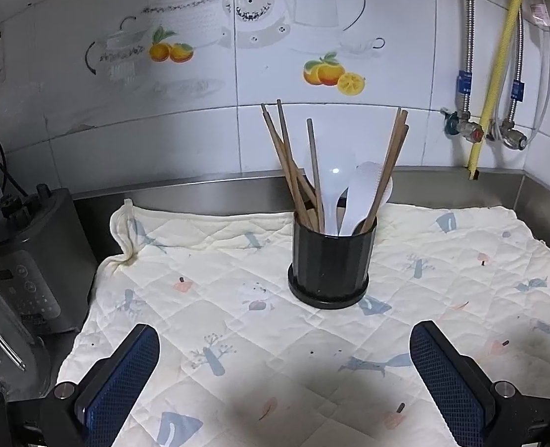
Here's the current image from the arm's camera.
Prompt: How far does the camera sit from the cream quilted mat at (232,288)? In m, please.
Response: I'd estimate 0.416 m.

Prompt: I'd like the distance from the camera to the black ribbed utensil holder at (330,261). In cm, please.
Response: Close to 34.4 cm.

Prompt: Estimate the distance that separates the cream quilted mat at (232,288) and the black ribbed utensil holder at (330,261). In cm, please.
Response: Somewhere around 15.0 cm.

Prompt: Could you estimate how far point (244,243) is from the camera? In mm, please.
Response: Roughly 495 mm from the viewpoint.

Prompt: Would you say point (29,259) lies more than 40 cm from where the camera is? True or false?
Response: false

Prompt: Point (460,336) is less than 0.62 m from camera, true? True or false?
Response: true

